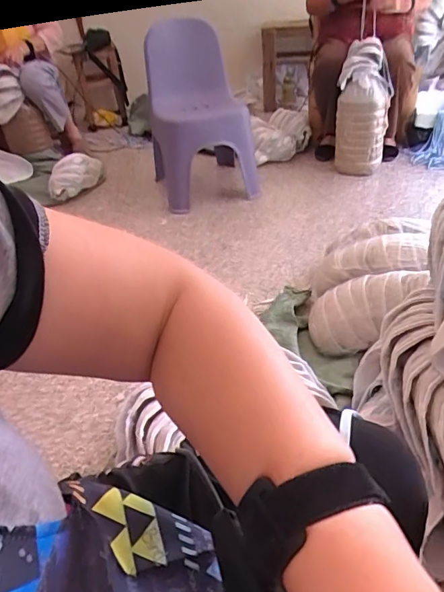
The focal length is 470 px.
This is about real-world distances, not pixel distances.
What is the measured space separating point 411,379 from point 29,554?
2.128 ft

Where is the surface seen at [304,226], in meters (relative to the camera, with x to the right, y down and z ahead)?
(0.268, -0.226, 1.530)

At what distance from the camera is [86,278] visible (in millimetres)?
254

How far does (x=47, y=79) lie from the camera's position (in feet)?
5.73

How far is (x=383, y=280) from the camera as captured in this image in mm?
1059

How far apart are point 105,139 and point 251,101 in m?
0.68

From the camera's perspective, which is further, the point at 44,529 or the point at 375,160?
the point at 375,160

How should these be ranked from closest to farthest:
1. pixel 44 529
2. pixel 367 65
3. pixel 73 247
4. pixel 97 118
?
pixel 44 529 → pixel 73 247 → pixel 367 65 → pixel 97 118

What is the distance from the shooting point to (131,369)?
29.8 centimetres

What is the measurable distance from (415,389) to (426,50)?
2001mm

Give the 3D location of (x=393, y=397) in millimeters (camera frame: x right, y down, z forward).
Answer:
(275, 163, 752)

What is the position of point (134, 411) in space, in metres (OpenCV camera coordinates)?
(-0.157, 0.207, 0.842)

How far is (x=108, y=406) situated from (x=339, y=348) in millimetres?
529

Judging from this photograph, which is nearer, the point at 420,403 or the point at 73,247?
the point at 73,247

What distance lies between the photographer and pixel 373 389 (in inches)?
34.54

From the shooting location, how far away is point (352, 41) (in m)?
1.31

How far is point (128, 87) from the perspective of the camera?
2031 millimetres

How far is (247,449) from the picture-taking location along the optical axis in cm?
23.5

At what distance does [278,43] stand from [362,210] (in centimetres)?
68.6

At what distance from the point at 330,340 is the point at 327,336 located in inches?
0.55

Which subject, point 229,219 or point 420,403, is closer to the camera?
point 420,403

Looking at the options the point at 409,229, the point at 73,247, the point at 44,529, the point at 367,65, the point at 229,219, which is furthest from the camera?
the point at 229,219

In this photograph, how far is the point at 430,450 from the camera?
2.206 ft
